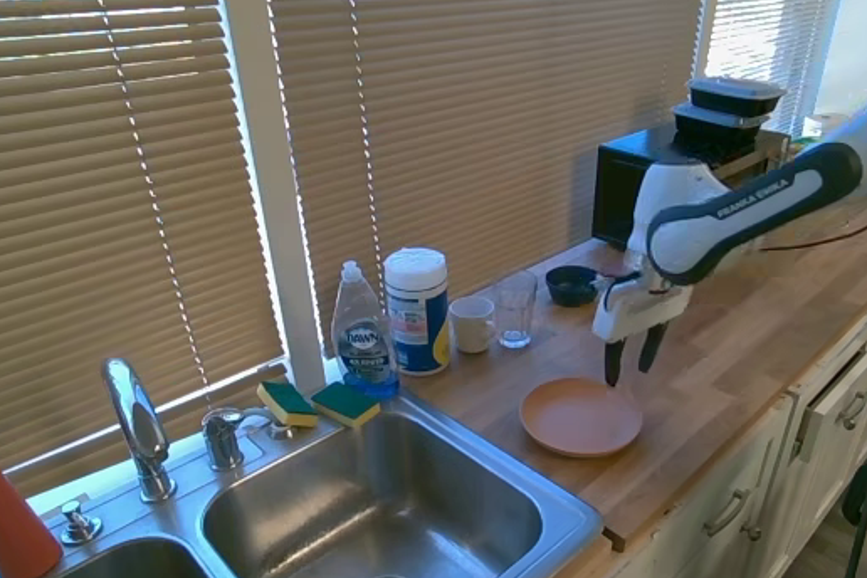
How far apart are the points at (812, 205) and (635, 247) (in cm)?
27.3
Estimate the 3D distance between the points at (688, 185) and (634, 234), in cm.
10.4
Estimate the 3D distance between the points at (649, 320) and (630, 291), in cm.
8.7
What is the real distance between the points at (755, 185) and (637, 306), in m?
0.277
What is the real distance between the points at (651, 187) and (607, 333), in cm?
21.1
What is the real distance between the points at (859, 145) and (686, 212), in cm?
18.9
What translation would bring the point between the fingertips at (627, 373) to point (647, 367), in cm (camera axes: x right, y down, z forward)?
3.7, -1.0, 1.6
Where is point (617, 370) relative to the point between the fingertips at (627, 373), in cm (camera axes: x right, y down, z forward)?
-2.7, -0.8, -4.9
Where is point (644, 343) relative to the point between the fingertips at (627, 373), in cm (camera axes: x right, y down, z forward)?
3.0, -4.9, 1.0
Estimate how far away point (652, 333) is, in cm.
107.7
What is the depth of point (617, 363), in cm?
102.8
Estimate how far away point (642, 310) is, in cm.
99.7
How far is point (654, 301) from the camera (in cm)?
101.4
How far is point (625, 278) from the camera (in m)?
0.957
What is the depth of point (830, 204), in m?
0.725
